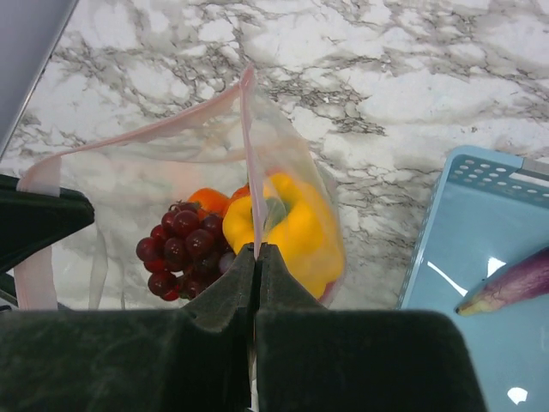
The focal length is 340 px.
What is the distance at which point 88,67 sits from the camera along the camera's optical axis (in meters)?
0.533

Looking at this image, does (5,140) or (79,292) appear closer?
(79,292)

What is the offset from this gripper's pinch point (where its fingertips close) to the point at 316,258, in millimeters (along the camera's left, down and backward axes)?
(-32, 14, -74)

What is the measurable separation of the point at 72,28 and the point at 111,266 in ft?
1.324

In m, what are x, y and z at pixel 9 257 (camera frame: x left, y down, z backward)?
(0.119, 0.022, -0.147)

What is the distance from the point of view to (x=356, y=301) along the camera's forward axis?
399 millimetres

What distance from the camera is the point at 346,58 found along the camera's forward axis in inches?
17.79

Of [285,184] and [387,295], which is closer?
[285,184]

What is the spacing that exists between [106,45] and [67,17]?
0.110 m

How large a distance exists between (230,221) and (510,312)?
0.340 m

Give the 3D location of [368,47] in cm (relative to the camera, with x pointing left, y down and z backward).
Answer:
(-12.3, -21.6, -44.9)

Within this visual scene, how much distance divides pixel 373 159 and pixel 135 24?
43.0 cm

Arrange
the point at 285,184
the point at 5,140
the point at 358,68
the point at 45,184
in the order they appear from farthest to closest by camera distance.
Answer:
the point at 5,140
the point at 358,68
the point at 285,184
the point at 45,184

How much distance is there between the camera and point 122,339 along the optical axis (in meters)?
0.032

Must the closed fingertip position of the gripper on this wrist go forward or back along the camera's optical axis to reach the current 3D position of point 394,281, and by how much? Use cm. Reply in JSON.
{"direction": "forward", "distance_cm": 24.6}

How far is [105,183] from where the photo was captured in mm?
491

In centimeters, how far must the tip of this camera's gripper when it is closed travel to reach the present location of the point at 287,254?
5.3

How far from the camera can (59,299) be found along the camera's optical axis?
476mm

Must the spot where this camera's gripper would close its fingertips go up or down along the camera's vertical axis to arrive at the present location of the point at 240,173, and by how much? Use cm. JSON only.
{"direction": "up", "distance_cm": 6.6}

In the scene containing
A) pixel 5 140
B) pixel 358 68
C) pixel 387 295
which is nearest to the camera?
pixel 387 295

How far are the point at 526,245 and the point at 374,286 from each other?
0.569 feet

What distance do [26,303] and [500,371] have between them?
0.432m

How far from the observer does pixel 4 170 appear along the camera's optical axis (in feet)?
1.743

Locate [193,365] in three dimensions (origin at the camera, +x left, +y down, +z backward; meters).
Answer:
(0.009, 0.017, -0.037)

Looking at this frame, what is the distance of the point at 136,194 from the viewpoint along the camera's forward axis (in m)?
0.490

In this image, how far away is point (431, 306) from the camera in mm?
378

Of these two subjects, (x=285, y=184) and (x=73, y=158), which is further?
(x=73, y=158)
